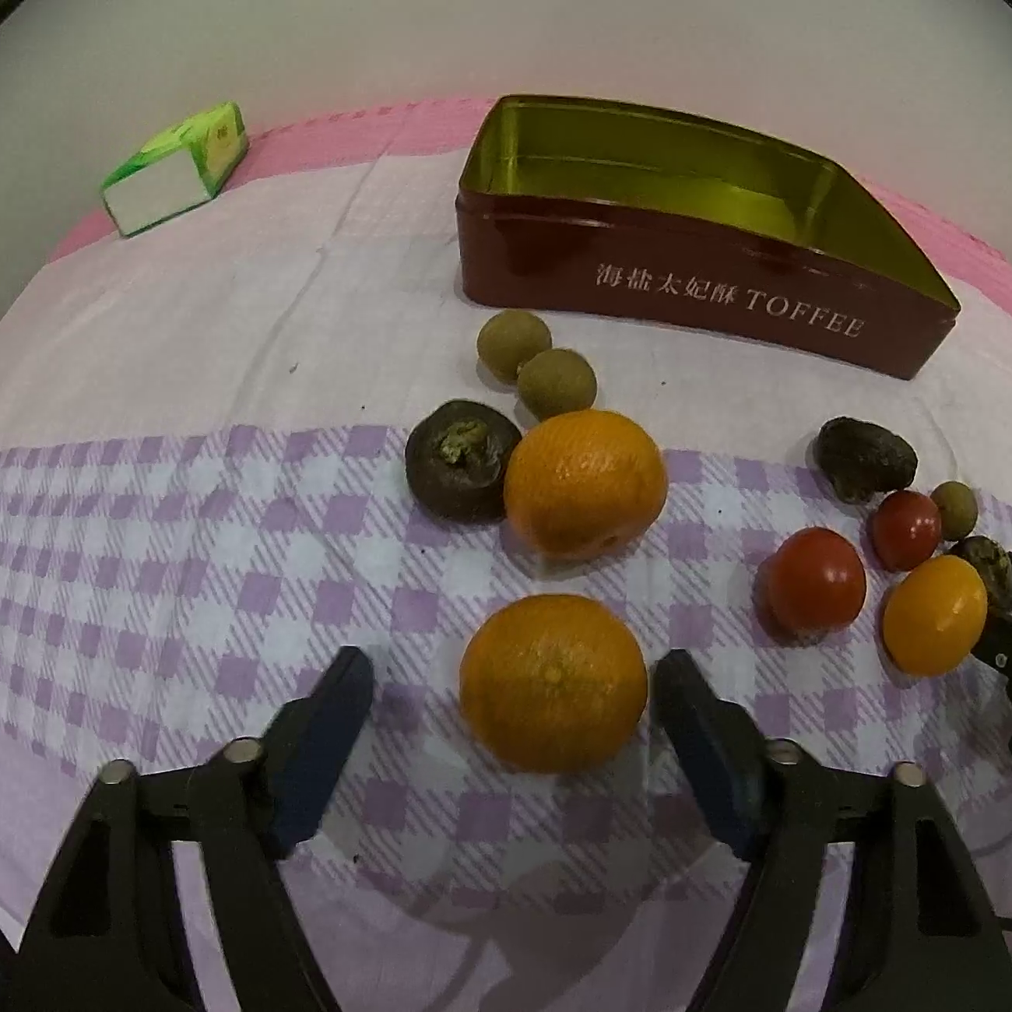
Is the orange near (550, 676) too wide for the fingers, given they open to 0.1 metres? no
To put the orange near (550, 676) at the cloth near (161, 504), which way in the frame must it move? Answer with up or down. up
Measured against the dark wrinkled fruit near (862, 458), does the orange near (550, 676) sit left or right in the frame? left
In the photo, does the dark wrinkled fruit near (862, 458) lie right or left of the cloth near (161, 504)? right
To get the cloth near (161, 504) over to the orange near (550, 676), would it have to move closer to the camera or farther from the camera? closer
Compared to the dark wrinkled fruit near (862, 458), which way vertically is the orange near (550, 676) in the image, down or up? down
